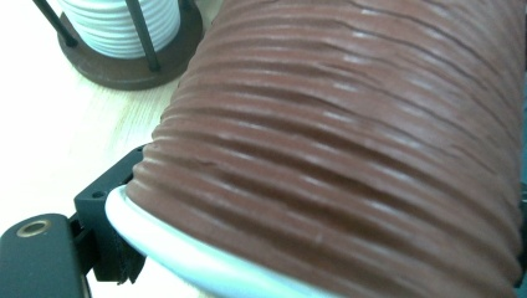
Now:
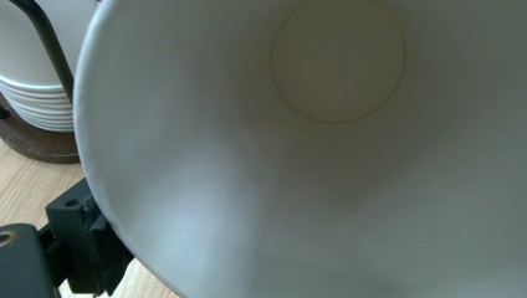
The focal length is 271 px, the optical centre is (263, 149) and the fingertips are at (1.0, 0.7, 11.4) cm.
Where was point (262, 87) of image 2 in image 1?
out of view
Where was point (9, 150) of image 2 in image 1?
[82, 78]
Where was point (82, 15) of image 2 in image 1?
out of view
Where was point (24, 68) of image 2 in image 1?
out of view
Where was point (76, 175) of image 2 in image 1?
[143, 101]
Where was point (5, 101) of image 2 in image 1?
[72, 28]
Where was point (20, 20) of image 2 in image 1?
out of view
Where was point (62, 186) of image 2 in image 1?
[132, 112]
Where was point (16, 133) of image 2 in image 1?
[86, 60]
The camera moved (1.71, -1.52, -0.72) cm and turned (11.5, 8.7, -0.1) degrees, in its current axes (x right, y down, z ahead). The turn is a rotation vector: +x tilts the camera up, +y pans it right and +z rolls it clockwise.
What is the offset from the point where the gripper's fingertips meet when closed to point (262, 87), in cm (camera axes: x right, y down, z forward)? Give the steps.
In image 1: out of view, so can't triangulate
Estimated depth ≈ 10.7 cm
Right of the camera = (x - centre x) × depth / focal length = (262 - 263) × 10.7 / 271 = 0.0 cm
Down from the camera = (y - centre y) × depth / focal length = (87 - 149) × 10.7 / 271 = -2.4 cm
Offset = (right, down, depth) - fingertips = (0.0, -2.4, 10.7) - (1.0, 0.7, 11.4) = (-1.0, -3.1, -0.7) cm
Between the fingers? no
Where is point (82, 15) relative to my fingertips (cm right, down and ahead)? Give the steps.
In image 1: out of view, so can't triangulate
Estimated depth ≈ 15.0 cm
Right of the camera = (x - centre x) × depth / focal length = (82 - 263) × 15.0 / 271 = -10.0 cm
Down from the camera = (y - centre y) × depth / focal length = (15 - 149) × 15.0 / 271 = -7.4 cm
Offset = (right, down, depth) - fingertips = (-10.0, -7.4, 15.0) - (1.0, 0.7, 11.4) = (-11.0, -8.1, 3.6) cm
Between the fingers? no
